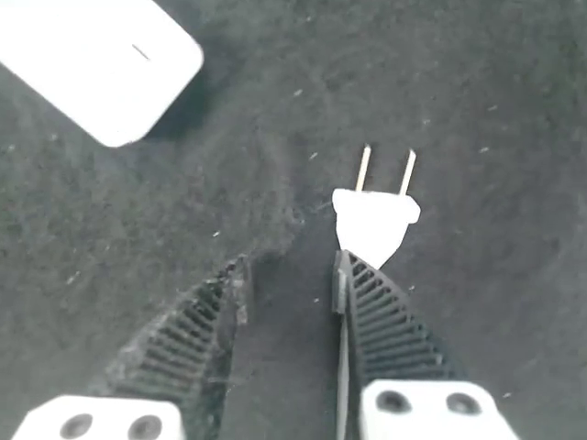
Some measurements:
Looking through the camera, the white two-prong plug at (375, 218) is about 5.0 in away.
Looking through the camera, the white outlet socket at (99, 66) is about 3.6 in away.
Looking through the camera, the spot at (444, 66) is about 4.6 in away.
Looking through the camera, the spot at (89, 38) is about 3.5 in away.
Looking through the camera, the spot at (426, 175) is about 5.0 in away.
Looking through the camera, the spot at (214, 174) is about 4.6 in away.
